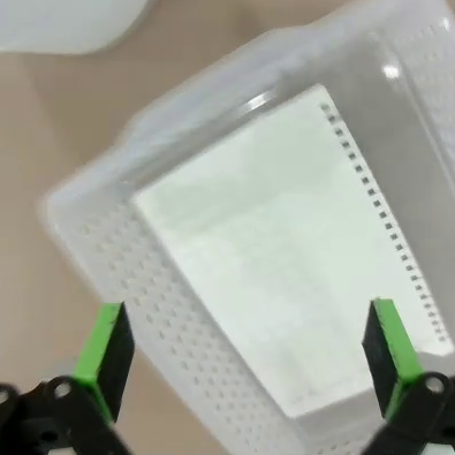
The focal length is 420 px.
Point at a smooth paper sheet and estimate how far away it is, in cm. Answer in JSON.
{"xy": [292, 241], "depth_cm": 26.2}
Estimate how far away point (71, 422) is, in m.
0.076
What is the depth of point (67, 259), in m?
0.279
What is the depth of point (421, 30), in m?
0.180
